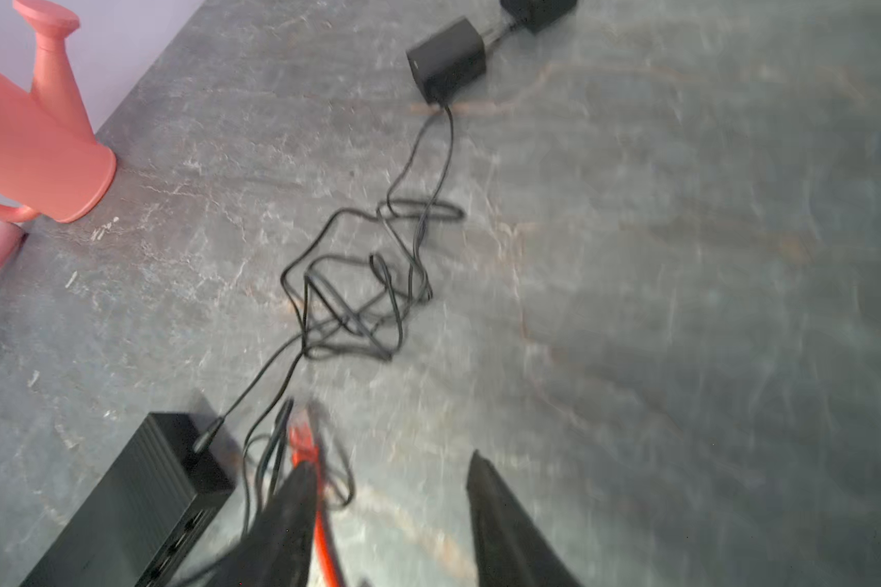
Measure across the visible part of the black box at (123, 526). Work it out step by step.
Actual span ≈ 7.1 cm
Edges: (86, 498), (177, 566)
Span in pixels = √((177 - 86)² + (566 - 498)²) = 114 px
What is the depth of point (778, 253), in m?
0.162
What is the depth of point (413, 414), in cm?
19.1
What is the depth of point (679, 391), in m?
0.156
